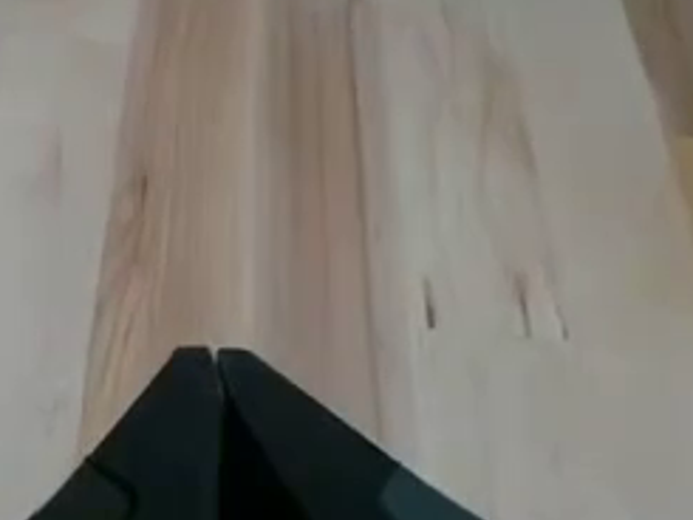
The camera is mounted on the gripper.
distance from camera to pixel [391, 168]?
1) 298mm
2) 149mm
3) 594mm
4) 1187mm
1
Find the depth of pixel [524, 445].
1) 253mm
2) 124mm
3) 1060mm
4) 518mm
1
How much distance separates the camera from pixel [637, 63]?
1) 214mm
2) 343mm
2
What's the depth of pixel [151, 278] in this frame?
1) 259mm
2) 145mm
1
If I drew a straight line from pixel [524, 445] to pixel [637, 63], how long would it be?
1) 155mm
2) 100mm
1
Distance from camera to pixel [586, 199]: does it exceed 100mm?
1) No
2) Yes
2
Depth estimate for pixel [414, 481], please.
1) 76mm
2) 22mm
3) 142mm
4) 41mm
1
